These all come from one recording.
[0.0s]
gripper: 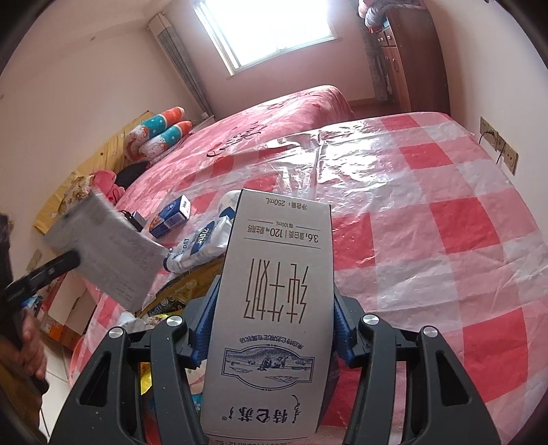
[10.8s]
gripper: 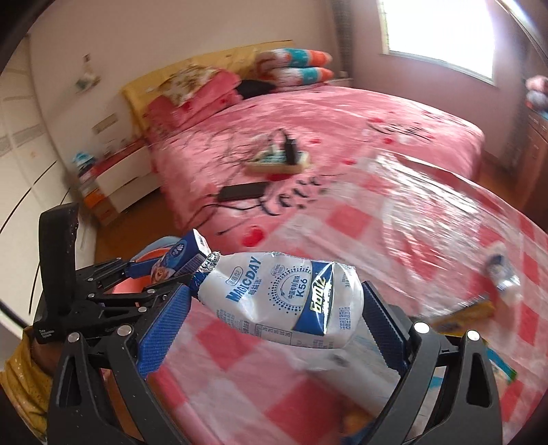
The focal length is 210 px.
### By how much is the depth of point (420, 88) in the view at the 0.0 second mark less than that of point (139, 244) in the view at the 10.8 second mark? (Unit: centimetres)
34 centimetres.

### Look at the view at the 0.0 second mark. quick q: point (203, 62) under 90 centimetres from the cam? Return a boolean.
False

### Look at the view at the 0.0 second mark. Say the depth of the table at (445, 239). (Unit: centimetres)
Approx. 12 centimetres.

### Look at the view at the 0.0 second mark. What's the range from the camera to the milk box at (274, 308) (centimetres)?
Approx. 9 centimetres.

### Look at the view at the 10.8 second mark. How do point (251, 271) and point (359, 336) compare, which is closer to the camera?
Point (251, 271).

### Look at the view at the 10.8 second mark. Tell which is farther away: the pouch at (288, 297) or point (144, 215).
Point (144, 215).

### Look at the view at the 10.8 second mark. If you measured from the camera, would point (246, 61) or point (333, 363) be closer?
Point (333, 363).

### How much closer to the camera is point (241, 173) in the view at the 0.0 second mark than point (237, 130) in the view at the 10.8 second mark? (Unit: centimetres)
63 centimetres.

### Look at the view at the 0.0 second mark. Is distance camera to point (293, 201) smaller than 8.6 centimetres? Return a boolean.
False

